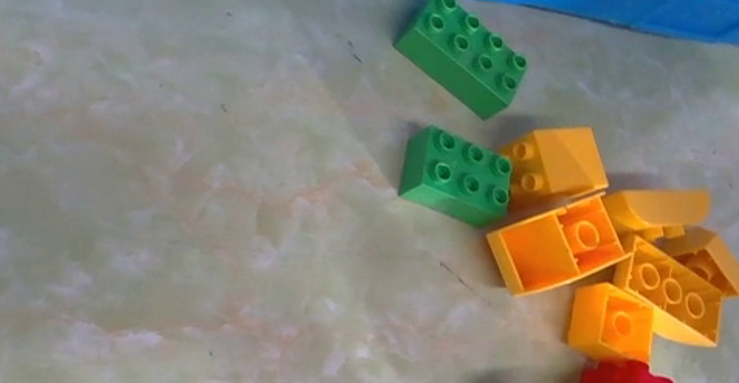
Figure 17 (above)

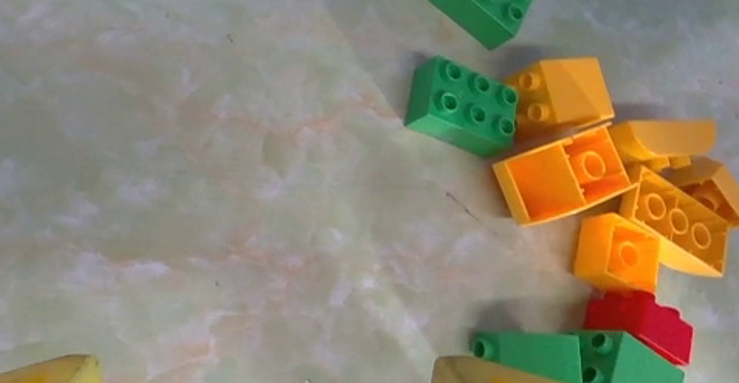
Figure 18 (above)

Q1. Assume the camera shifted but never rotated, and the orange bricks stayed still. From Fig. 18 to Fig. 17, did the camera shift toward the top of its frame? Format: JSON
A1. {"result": "yes"}

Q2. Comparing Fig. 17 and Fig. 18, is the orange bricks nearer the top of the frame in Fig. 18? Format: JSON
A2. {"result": "yes"}

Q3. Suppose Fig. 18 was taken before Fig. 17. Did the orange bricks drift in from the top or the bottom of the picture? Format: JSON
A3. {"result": "the top"}

